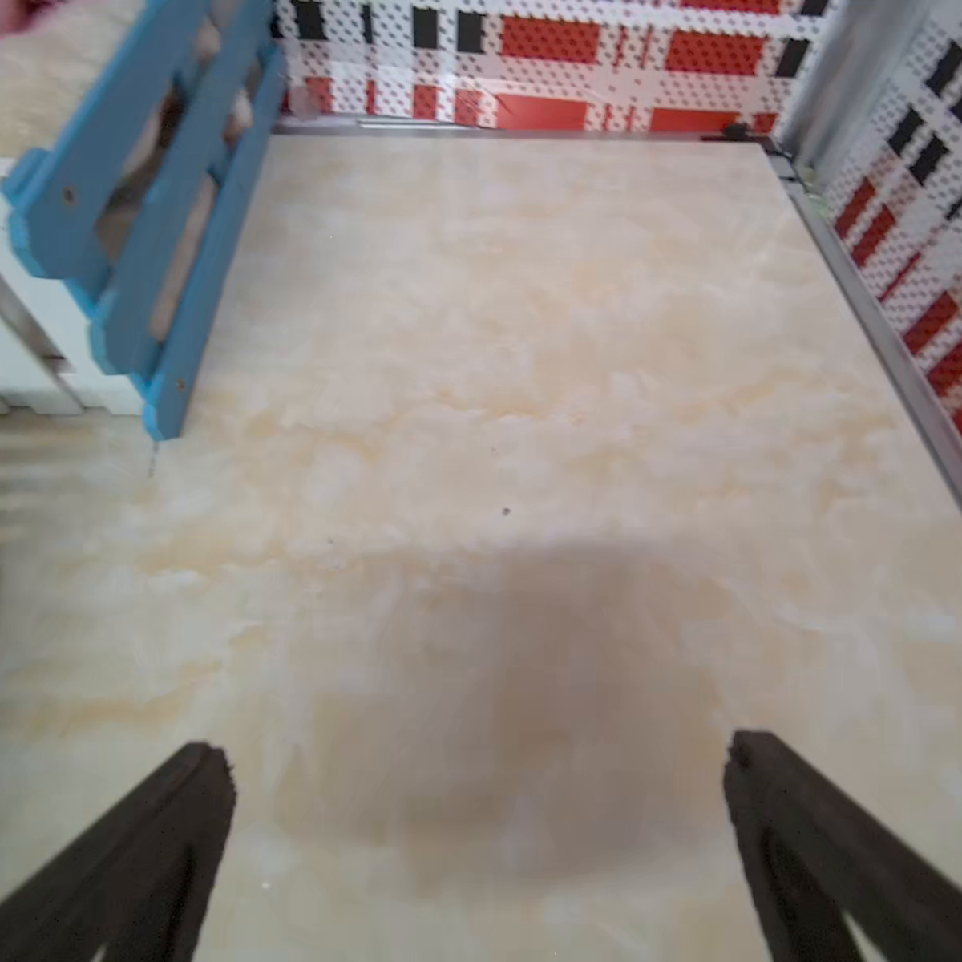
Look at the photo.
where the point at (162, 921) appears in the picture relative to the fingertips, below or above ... below
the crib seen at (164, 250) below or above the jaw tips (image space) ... above
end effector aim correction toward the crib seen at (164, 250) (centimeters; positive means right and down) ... [-12.1, -6.8]
